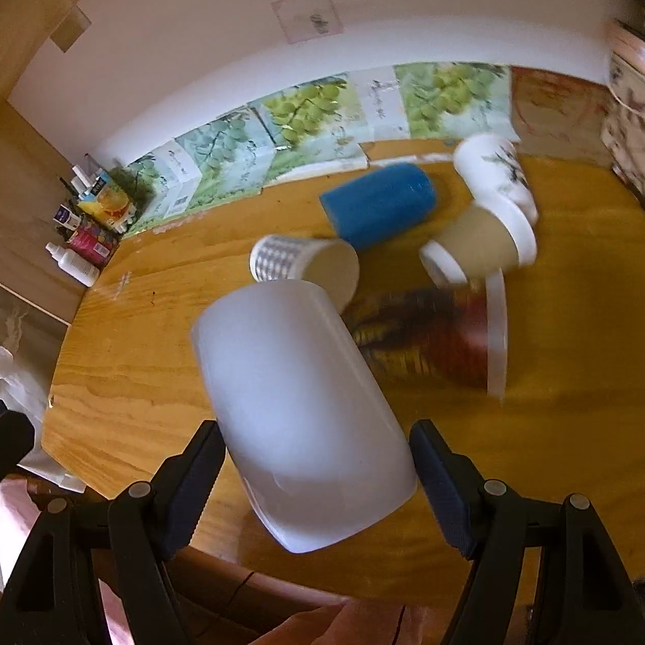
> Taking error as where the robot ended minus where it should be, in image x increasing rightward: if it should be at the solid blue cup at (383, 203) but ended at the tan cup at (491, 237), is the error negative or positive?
positive
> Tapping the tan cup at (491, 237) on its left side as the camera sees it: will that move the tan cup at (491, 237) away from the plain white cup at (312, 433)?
yes
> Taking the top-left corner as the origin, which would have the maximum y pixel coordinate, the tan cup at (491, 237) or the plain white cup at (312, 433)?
the plain white cup
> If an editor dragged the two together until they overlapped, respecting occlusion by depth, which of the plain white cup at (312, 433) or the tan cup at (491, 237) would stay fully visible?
the plain white cup
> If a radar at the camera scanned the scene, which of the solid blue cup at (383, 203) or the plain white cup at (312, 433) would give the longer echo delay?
the solid blue cup
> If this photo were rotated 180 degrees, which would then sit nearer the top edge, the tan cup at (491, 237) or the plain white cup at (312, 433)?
the plain white cup
